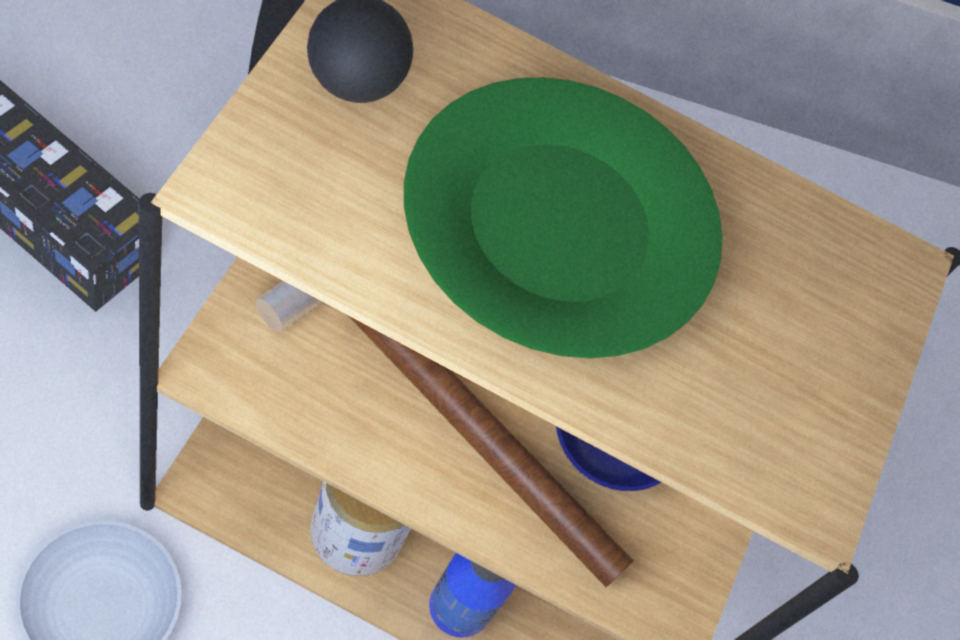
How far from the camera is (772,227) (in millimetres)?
773

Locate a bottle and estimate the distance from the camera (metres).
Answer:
[467, 597], 0.990 metres

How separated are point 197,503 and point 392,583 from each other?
16.5 cm

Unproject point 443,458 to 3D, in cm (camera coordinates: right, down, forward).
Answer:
(-2.4, 9.1, 89.9)

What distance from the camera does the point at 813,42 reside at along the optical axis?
144.1 cm

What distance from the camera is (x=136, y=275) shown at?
115.3 cm

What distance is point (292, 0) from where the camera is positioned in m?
1.067

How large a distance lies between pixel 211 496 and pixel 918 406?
25.49 inches

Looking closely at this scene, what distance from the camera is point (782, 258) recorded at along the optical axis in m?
0.764

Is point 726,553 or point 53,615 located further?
point 53,615

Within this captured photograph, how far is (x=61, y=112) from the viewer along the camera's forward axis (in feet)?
4.001

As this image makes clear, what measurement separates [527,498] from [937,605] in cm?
48.5

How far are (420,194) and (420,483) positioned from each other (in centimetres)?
24.2

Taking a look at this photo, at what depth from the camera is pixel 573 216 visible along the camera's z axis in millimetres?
742

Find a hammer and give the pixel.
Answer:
(479, 436)

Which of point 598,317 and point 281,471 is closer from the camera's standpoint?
point 598,317

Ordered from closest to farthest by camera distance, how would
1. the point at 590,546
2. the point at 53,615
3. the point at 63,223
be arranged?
1. the point at 590,546
2. the point at 53,615
3. the point at 63,223

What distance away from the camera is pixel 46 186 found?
1.103 m

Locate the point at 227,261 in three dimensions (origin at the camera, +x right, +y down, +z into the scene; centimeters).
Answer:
(-21.8, -5.1, 118.5)
